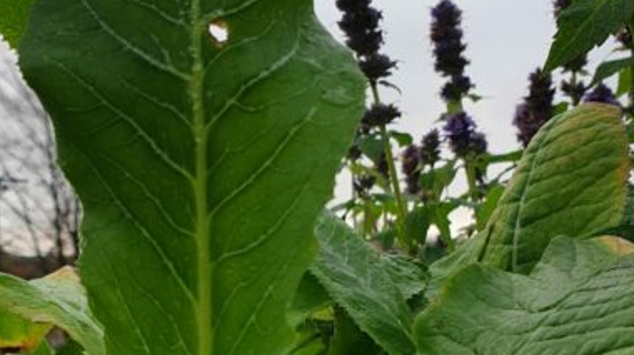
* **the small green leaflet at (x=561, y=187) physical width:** 5.0 centimeters
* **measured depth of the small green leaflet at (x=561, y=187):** 74.9 centimeters
